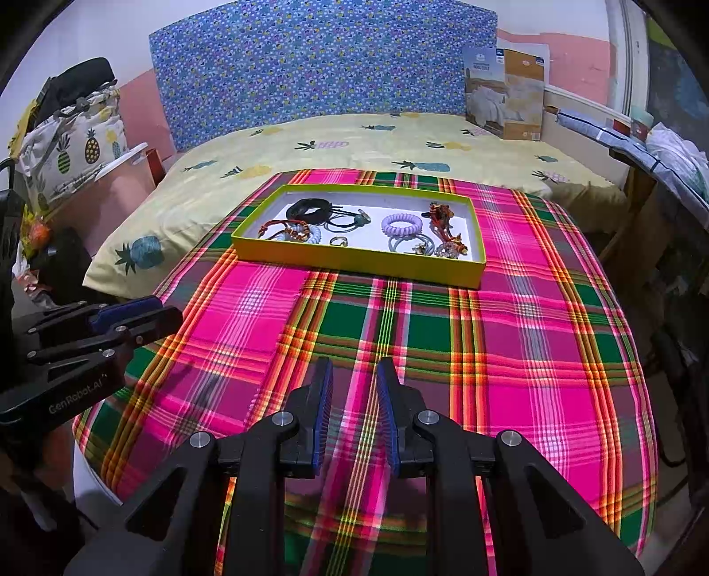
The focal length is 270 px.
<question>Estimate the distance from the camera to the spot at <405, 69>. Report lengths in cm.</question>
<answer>108.0cm.</answer>
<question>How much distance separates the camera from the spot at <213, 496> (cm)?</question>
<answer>5.2cm.</answer>
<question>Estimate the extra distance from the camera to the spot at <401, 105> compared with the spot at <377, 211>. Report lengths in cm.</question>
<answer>87.2cm.</answer>
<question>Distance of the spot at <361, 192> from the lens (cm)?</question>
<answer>37.1cm.</answer>
